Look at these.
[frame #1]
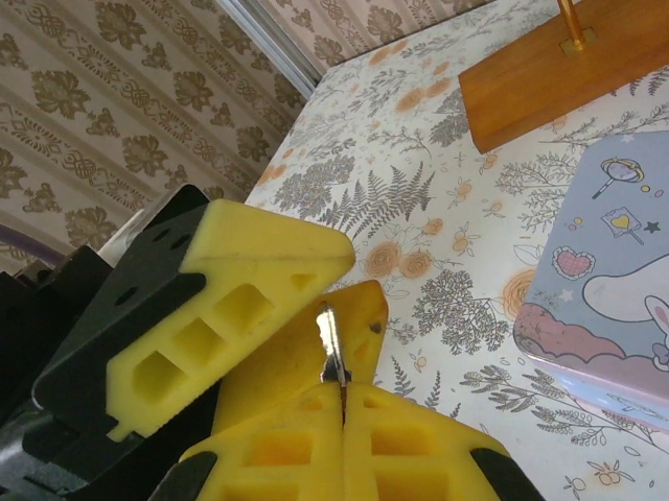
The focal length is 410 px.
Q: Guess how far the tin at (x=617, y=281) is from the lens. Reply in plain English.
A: The photo places the tin at (x=617, y=281) at a depth of 175 millimeters.
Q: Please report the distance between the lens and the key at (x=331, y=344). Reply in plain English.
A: The key at (x=331, y=344) sits 96 millimeters from the camera.
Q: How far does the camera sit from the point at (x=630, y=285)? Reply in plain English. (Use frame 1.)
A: The scene depth at the point at (x=630, y=285) is 171 millimeters.
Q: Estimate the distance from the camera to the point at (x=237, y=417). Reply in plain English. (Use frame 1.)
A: The distance between the lens and the point at (x=237, y=417) is 107 millimeters.
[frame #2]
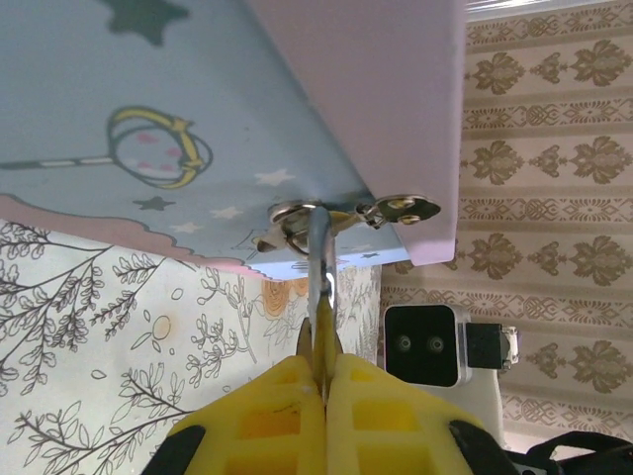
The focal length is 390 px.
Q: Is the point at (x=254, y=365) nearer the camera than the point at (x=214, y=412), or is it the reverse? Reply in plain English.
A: Measured from the camera, the closer of the point at (x=254, y=365) and the point at (x=214, y=412) is the point at (x=214, y=412).
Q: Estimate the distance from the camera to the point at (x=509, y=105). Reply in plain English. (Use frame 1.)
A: The distance between the camera and the point at (x=509, y=105) comes out to 367 millimeters.
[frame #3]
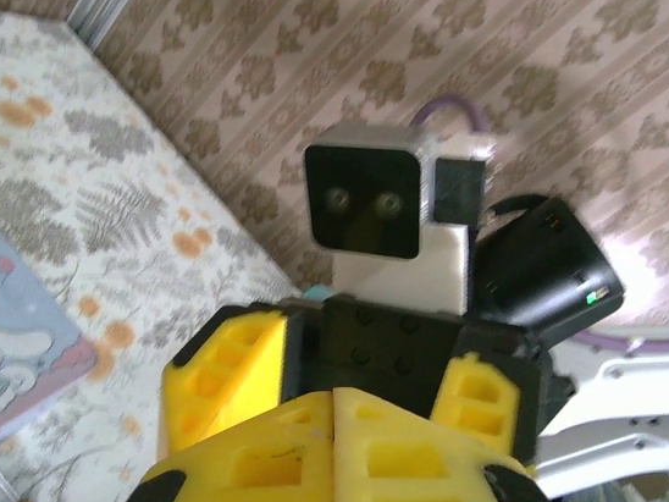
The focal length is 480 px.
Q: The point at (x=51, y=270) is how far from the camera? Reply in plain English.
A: The depth of the point at (x=51, y=270) is 438 millimeters.
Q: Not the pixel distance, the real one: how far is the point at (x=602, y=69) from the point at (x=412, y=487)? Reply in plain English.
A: Going straight from the point at (x=602, y=69) to the point at (x=412, y=487) covers 673 millimeters.
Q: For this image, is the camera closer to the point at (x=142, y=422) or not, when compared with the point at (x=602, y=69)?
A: yes
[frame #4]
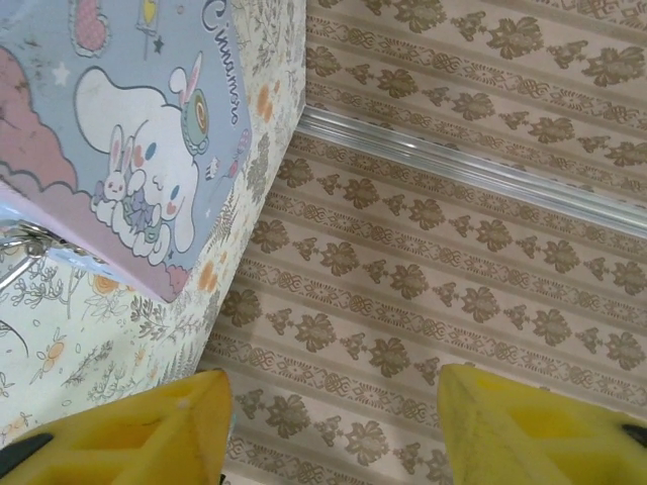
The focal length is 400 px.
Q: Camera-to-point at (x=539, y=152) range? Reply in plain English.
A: The point at (x=539, y=152) sits 709 millimeters from the camera.
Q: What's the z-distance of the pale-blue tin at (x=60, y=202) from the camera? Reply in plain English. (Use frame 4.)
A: From the look of it, the pale-blue tin at (x=60, y=202) is 119 millimeters from the camera.
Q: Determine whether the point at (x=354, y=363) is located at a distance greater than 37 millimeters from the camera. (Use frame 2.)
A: yes
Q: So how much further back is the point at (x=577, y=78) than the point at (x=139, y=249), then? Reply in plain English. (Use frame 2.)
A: The distance from the camera to the point at (x=577, y=78) exceeds that to the point at (x=139, y=249) by 428 millimeters.
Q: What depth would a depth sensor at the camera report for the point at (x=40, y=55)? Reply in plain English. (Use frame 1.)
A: The point at (x=40, y=55) sits 556 millimeters from the camera.
